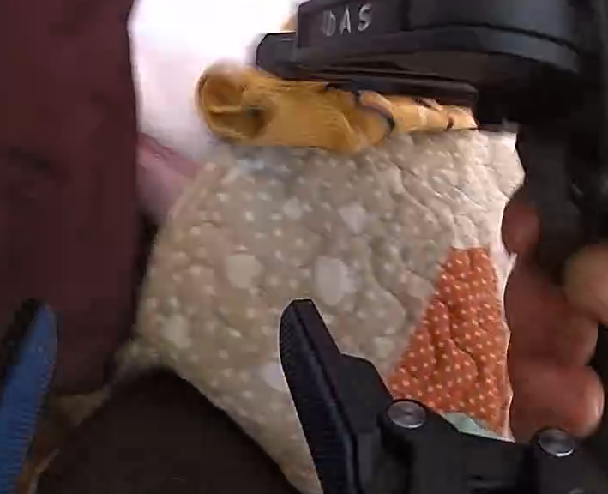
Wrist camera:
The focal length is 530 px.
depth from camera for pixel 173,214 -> roughly 0.174 m
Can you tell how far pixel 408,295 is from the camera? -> roughly 0.202 m
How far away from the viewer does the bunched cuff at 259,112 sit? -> roughly 0.172 m
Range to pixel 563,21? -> roughly 0.085 m
